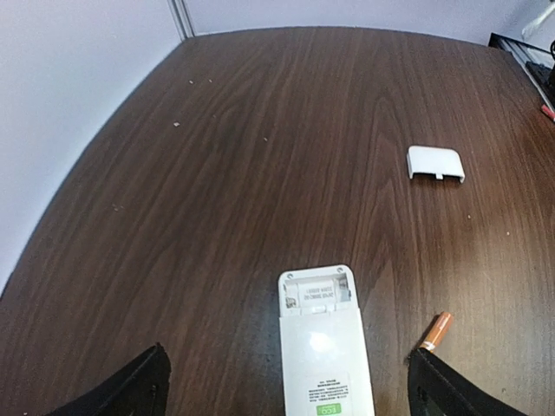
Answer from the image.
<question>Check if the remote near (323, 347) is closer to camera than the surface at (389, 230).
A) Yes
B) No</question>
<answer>A</answer>
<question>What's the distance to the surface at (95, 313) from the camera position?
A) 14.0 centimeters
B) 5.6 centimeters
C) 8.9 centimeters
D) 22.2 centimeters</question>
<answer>D</answer>
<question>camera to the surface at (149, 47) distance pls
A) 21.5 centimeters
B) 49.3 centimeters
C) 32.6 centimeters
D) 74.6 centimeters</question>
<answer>B</answer>
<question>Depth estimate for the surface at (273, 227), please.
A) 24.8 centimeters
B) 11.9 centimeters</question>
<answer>A</answer>
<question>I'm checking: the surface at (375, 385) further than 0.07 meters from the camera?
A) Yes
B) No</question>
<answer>A</answer>
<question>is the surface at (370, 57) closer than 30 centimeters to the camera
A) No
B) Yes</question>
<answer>A</answer>
